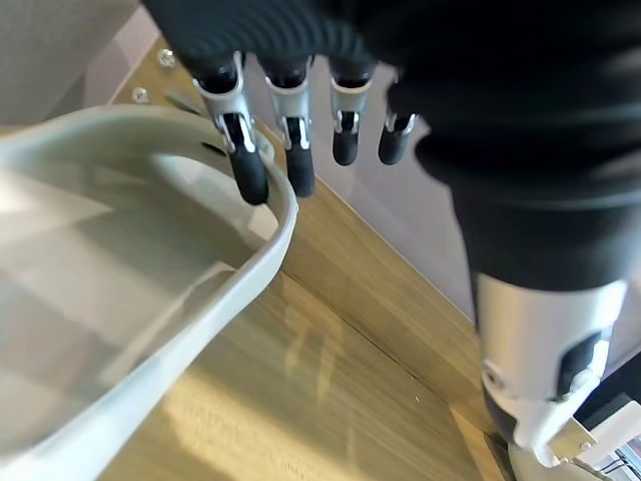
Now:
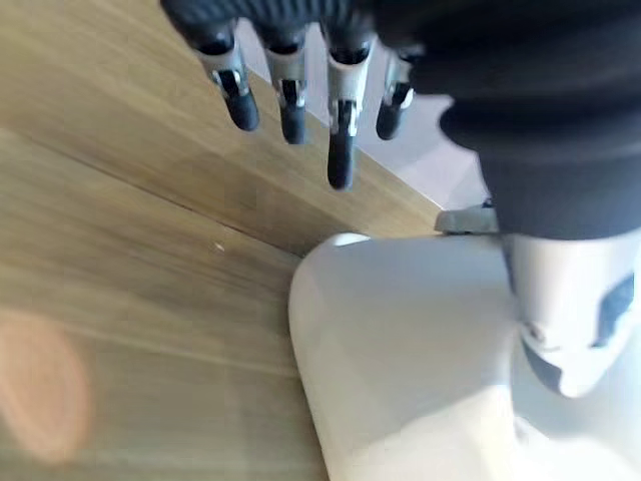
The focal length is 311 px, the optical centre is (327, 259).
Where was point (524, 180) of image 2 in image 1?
on the gripper
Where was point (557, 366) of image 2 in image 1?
on the gripper
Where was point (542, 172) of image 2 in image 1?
on the gripper
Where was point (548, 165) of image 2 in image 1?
on the gripper
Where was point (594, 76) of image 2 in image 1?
on the gripper
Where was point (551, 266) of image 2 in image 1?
on the gripper
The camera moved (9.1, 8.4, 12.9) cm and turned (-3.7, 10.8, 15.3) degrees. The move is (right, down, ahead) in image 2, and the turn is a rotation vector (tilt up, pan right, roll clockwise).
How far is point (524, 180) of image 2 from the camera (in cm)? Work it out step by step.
Same point in image 1: it moves with the camera, so can't triangulate
Depth by eye ~ 6.0 cm
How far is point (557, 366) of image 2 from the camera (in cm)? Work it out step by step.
Same point in image 1: it moves with the camera, so can't triangulate
Depth by eye ~ 9.7 cm
